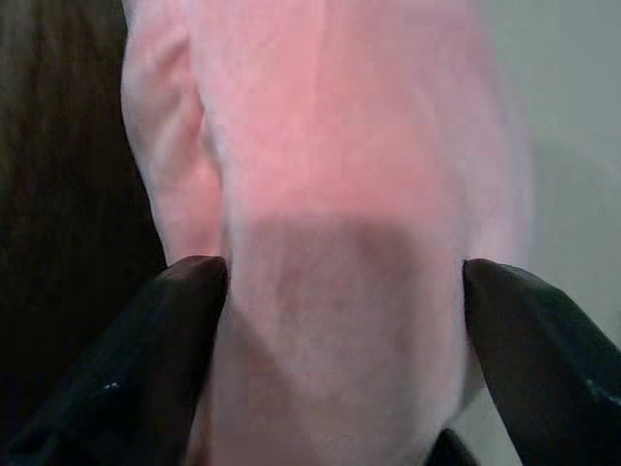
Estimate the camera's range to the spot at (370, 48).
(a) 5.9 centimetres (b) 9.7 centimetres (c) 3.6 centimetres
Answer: b
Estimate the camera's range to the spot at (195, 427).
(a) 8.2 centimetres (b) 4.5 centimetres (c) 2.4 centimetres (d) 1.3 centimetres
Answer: a
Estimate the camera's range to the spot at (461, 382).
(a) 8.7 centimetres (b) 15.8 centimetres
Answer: a
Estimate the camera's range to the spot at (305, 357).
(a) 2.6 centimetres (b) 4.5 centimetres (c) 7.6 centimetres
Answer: c
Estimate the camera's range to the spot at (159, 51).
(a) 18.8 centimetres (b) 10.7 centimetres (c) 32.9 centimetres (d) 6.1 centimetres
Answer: b
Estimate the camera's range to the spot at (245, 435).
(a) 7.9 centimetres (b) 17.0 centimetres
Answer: a
